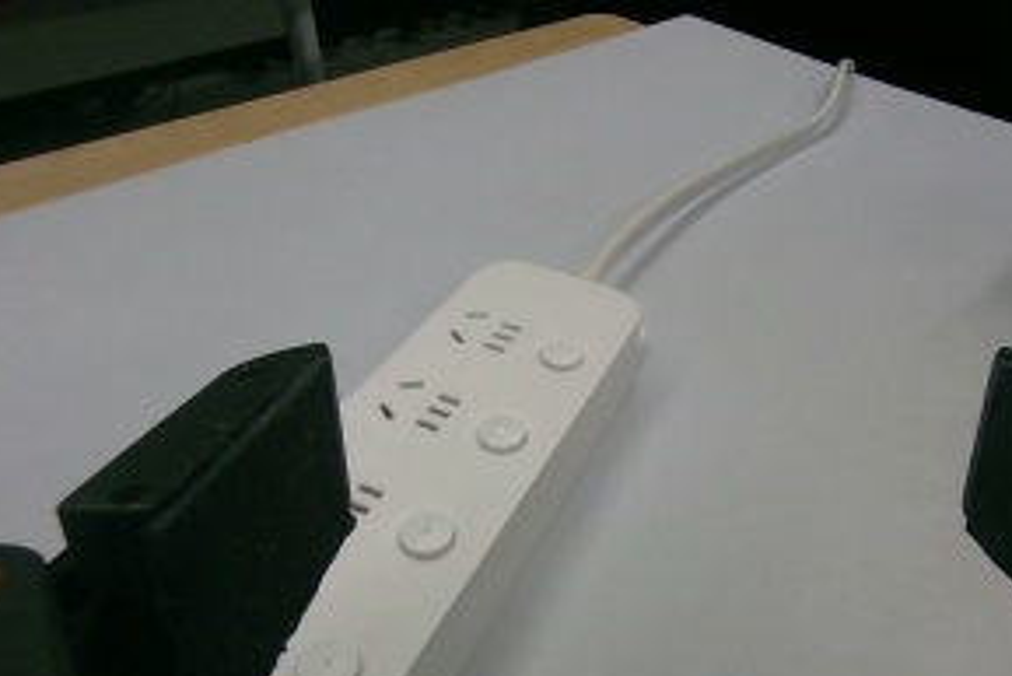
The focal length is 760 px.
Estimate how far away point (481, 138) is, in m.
0.453
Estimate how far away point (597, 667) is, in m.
0.212
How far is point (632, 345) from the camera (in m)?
0.276
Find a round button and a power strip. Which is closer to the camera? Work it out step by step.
Round button: at (327, 674), depth ≈ 17.1 cm
Power strip: at (481, 411), depth ≈ 23.8 cm
Compare the depths: 17.1 < 23.8
Closer: round button
